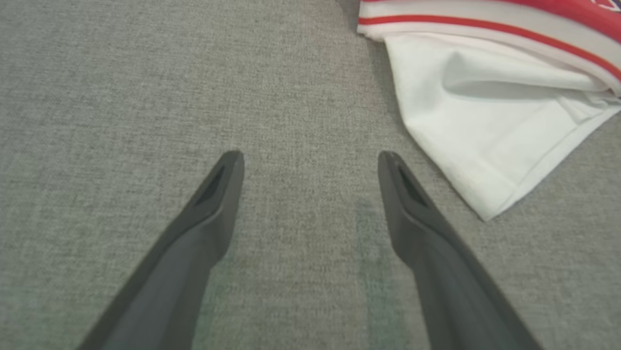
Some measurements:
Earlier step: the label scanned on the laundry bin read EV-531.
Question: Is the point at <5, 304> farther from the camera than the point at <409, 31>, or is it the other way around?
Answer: Looks like the point at <409, 31>.

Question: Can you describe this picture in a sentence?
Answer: Two dark gripper fingers reach over a grey woven surface, with white and red fabric lying at the upper right.

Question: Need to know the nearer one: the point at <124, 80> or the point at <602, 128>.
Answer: The point at <124, 80> is nearer the lens.

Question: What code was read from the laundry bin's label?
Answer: It was EV-531.

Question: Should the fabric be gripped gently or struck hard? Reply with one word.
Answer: Gently

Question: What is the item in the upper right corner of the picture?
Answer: It is a piece of white fabric with red parts, possibly a garment.

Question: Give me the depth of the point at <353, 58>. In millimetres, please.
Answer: The camera is 156 millimeters from the point at <353, 58>.

